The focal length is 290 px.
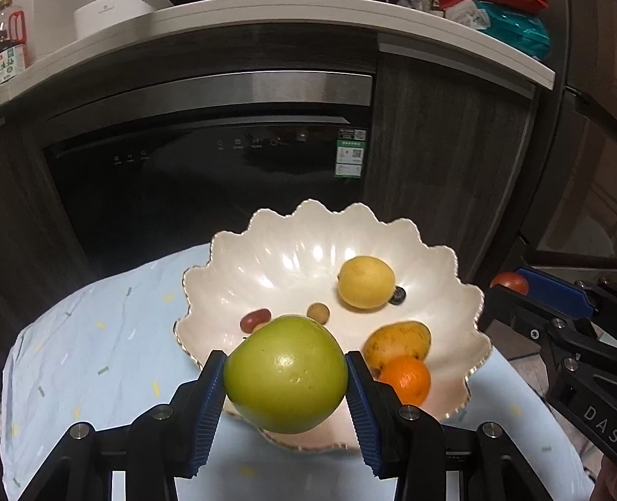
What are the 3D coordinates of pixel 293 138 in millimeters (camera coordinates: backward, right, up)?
(-429, -20, 175)

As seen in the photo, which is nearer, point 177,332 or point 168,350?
point 177,332

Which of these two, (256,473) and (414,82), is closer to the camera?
(256,473)

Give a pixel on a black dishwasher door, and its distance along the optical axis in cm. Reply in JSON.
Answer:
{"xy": [212, 180], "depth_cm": 46.2}

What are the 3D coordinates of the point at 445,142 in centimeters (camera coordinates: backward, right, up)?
(-43.9, 23.8, 19.2)

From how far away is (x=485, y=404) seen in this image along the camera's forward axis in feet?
0.731

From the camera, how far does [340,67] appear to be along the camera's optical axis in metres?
0.361

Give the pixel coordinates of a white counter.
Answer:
(241, 11)

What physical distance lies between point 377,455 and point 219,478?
188 mm

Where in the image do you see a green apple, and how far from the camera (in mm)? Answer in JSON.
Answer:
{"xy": [285, 375], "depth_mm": 87}

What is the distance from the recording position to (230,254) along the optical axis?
304mm

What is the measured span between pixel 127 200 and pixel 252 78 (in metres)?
0.316

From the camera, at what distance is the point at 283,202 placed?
50.4cm

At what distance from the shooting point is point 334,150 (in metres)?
0.445

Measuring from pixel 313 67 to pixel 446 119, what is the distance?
0.229 m

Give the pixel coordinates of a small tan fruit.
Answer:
(317, 312)

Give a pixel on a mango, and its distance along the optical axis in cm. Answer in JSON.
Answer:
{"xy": [397, 341], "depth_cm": 23.8}

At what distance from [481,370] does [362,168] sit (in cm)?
34.9

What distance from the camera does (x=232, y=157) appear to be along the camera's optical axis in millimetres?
440

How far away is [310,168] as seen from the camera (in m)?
0.464

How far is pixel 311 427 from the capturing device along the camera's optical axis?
0.093 metres

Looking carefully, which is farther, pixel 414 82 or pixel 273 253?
pixel 414 82

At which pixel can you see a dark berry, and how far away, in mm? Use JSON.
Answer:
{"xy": [398, 295], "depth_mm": 313}
